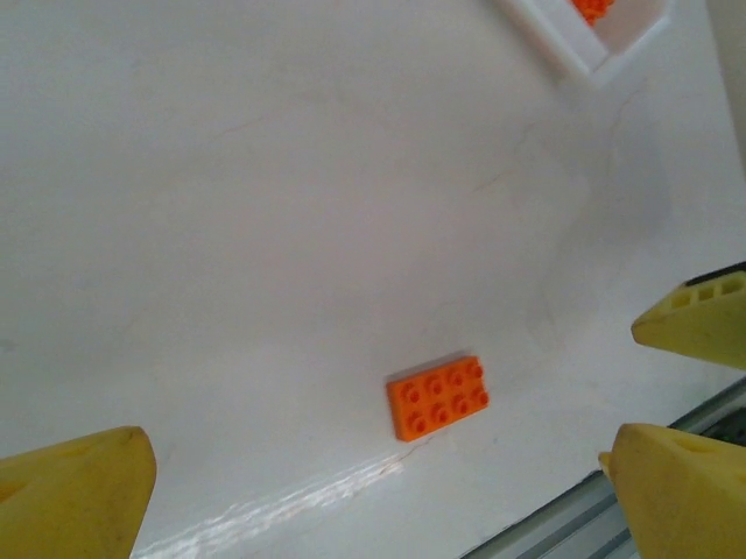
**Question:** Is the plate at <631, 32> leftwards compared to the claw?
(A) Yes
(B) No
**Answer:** (B) No

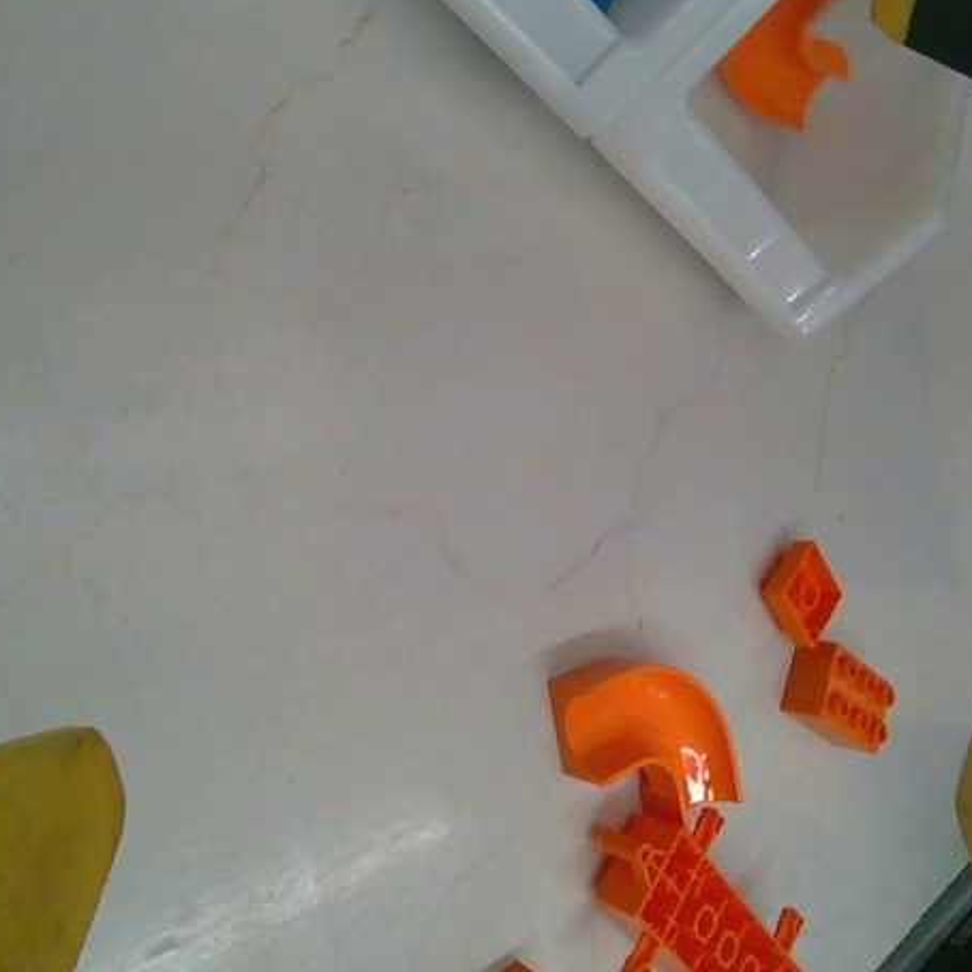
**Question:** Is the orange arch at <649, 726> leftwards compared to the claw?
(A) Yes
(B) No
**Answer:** (B) No

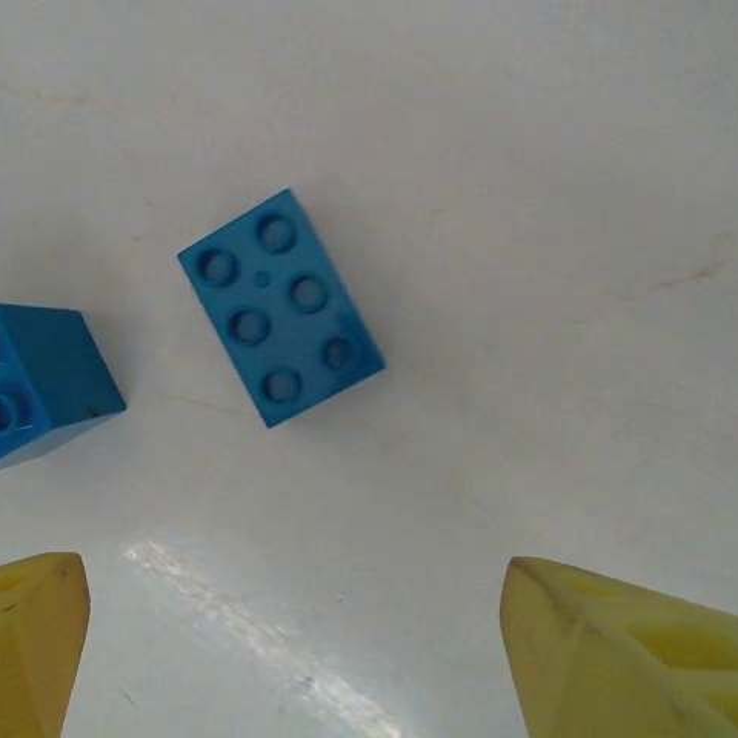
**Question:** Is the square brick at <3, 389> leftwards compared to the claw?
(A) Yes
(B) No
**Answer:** (A) Yes

